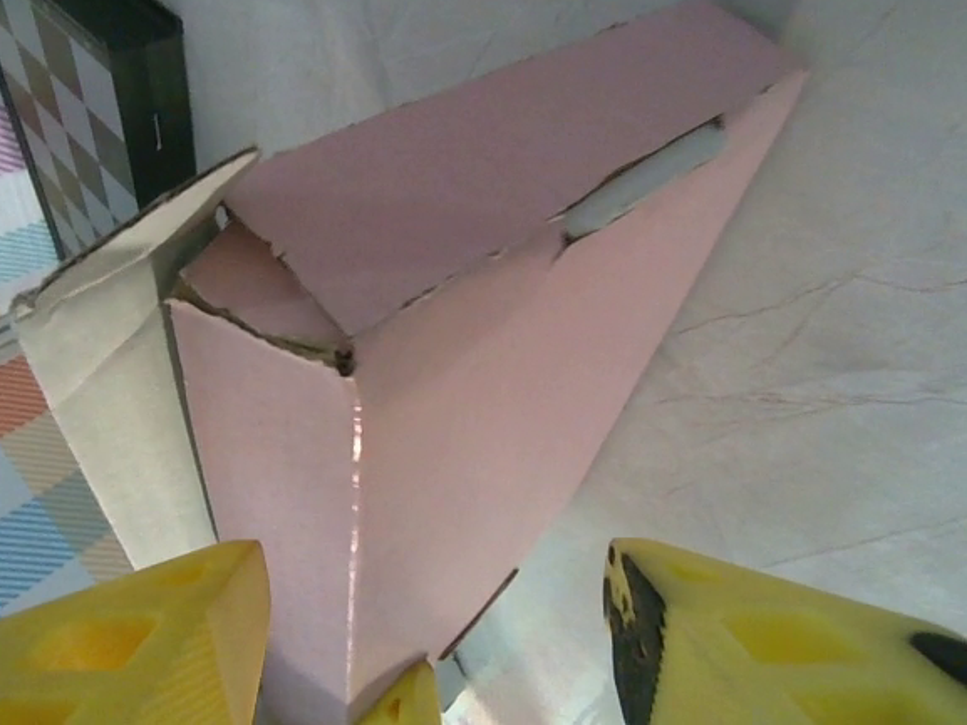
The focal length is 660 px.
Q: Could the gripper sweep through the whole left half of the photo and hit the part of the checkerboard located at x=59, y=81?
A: yes
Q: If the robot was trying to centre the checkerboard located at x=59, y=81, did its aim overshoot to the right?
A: yes
